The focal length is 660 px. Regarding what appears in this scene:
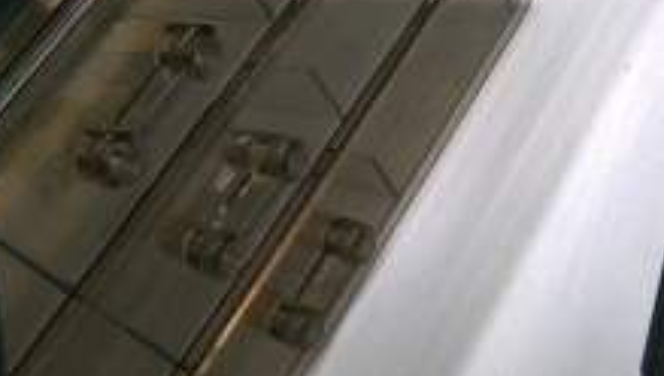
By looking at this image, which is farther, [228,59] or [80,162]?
[228,59]

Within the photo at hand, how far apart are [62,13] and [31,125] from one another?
0.020m

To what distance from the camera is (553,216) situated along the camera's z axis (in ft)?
0.562

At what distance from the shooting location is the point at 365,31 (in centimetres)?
16.6

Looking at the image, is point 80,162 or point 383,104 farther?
point 383,104

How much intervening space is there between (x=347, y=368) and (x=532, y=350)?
0.046 metres

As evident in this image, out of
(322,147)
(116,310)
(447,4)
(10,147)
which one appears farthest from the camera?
(447,4)

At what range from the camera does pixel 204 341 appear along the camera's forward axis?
147 mm

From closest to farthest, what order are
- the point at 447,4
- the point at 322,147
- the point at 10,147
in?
1. the point at 10,147
2. the point at 322,147
3. the point at 447,4

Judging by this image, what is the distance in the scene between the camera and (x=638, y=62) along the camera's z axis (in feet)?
0.618

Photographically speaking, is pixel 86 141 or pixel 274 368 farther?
pixel 274 368

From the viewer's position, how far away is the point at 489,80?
21.0 centimetres

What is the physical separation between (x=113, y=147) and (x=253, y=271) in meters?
0.053

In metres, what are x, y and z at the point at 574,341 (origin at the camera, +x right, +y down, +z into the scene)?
(0.053, 0.034, 0.150)

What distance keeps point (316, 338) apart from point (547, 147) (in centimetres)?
8.2

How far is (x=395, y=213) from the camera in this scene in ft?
0.619

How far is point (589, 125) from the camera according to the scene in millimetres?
183

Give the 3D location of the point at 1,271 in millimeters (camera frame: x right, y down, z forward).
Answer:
(-58, 15, 110)

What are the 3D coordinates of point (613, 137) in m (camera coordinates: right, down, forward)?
(0.071, -0.013, 0.177)

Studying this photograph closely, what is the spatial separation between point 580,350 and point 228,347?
0.079 metres

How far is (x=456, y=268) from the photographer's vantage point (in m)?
0.174

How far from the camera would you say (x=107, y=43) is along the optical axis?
118mm
